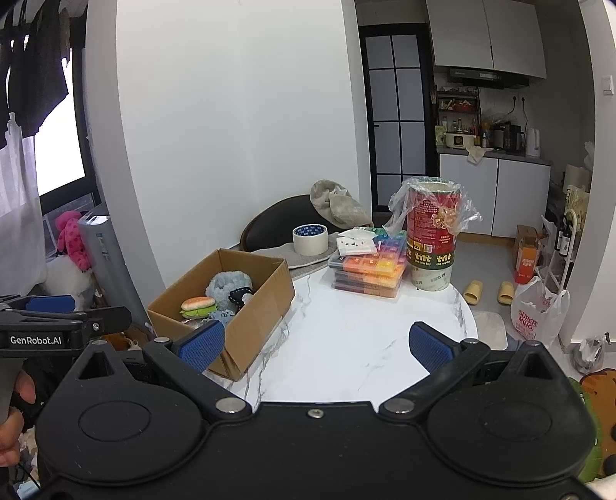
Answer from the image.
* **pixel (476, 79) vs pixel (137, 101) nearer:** Pixel (137, 101).
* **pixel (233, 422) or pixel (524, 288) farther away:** Pixel (524, 288).
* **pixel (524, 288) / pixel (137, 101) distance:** 1.72 meters.
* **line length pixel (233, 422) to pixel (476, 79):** 2.60 meters.
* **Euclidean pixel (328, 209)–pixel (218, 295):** 0.67 meters.
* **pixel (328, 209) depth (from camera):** 1.05 meters.
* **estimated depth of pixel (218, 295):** 0.46 meters.
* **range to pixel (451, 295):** 0.51 meters.
